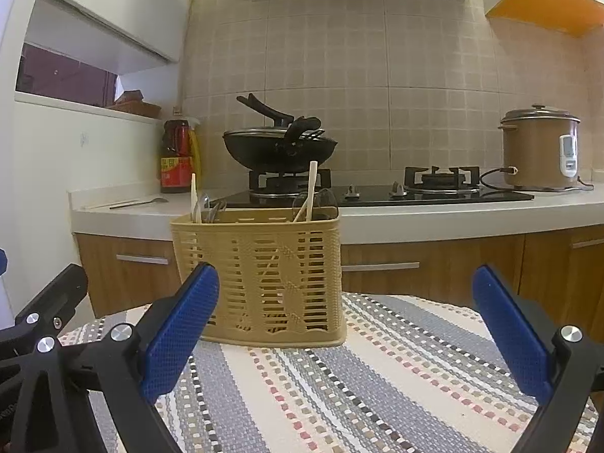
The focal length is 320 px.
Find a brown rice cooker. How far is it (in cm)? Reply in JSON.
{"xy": [537, 134], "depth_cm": 79.1}
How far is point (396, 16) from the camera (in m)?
1.07
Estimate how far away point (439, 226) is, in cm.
52.1
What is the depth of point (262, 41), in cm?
107.4
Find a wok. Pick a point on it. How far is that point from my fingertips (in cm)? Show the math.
Where the fingertips would meet: pixel (350, 268), depth ≈ 12.9 cm
Wok: pixel (286, 148), depth ≈ 70.2 cm
Forward = object depth − fingertip depth = 70.2 − 12.9 = 57.3 cm
Right of the fingertips ≈ -14.1 cm
Down from the fingertips ≈ -11.3 cm
Straight-line distance = √(forward² + right² + down²) = √(57.3² + (-14.1)² + (-11.3)²) = 60.1 cm
